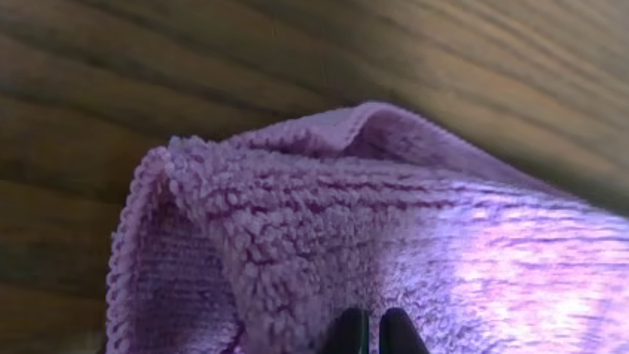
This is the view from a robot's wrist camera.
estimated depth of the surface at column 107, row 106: 9.8 cm.
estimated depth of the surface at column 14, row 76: 9.0 cm.
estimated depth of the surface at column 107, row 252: 10.1 cm.
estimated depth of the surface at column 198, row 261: 9.0 cm.
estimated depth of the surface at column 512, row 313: 14.0 cm.
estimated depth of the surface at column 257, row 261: 7.9 cm.
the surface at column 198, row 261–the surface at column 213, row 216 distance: 1.5 cm.
